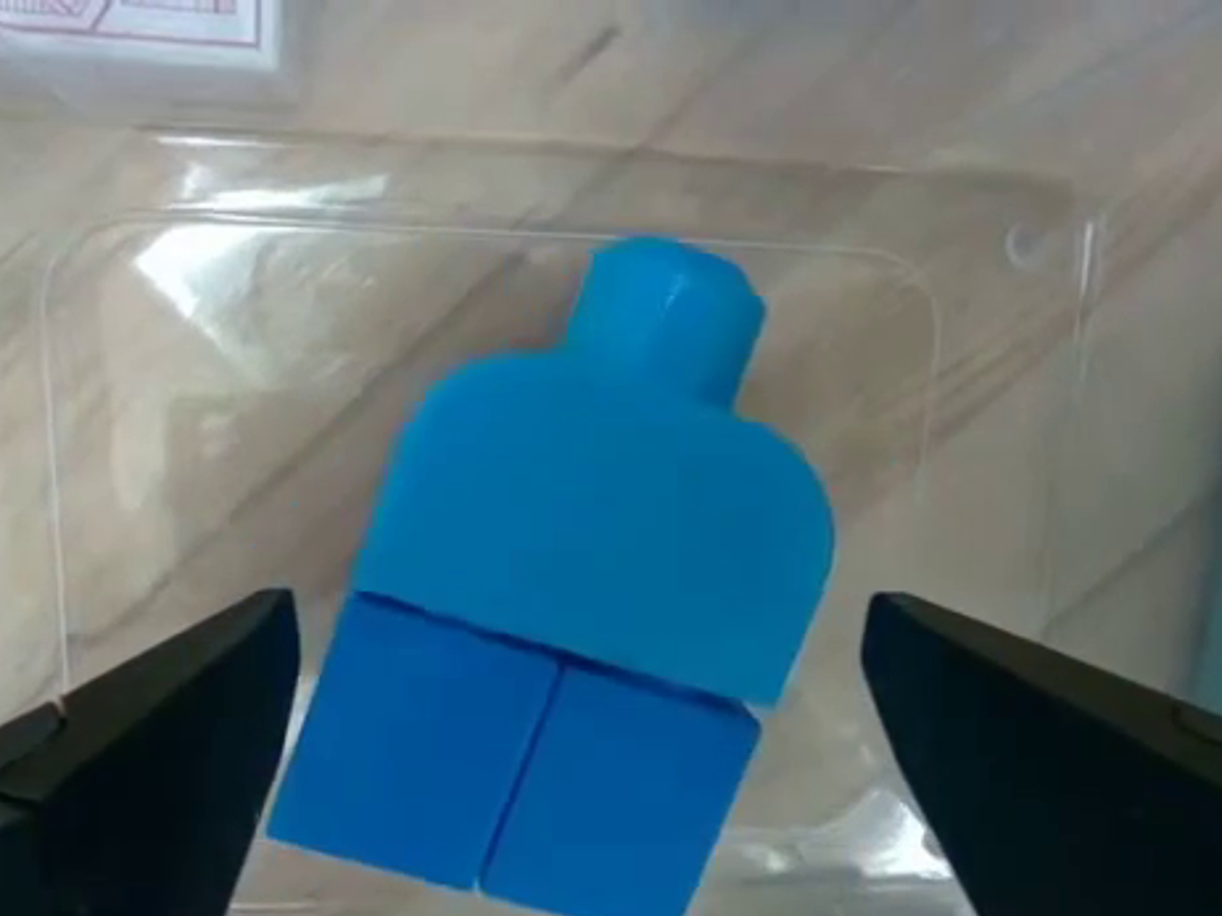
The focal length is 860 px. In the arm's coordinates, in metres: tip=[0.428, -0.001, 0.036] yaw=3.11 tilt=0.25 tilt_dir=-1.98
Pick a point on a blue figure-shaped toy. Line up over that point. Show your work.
Blue figure-shaped toy: pixel (592, 555)
Where the gripper would land: (580, 612)
Gap right in the picture ≈ 0.002 m
Gap up in the picture ≈ 0.008 m
Picture right, in the arm's axes = (cos(yaw), sin(yaw)) = (cos(3.11), sin(3.11)) = (-1.000, 0.032)
Picture up, in the arm's axes = (-sin(yaw), cos(yaw)) = (-0.032, -1.000)
Move = gap right · picture right + gap up · picture up = 0.002 · (-1.000, 0.032) + 0.008 · (-0.032, -1.000) = (-0.002, -0.008) m
Goal = tip + move = (0.428, -0.001) + (-0.002, -0.008) = (0.426, -0.009) m
Length of the move = √((-0.002)² + (-0.008)²) = 0.008 m
Lined up to begin with (within 0.02 m)? 0.008 < 0.02, so yes
